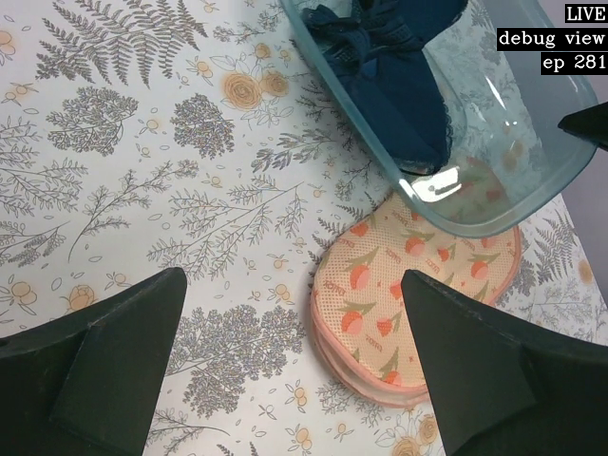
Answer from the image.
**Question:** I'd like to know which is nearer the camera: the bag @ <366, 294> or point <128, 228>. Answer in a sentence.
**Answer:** Point <128, 228> is closest.

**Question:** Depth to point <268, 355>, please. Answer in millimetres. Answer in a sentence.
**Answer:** It's about 333 millimetres away.

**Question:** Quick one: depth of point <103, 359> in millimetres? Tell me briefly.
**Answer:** 88 millimetres or so.

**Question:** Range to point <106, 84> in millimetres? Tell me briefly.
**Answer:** Close to 312 millimetres.

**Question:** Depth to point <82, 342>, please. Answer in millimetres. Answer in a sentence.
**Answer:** I'd estimate 79 millimetres.

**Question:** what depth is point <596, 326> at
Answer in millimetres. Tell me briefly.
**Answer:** Maybe 596 millimetres.

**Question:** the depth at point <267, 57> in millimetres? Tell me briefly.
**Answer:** 393 millimetres or so.

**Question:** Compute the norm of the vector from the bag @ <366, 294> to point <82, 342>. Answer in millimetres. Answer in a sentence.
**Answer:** I'd say 307 millimetres.

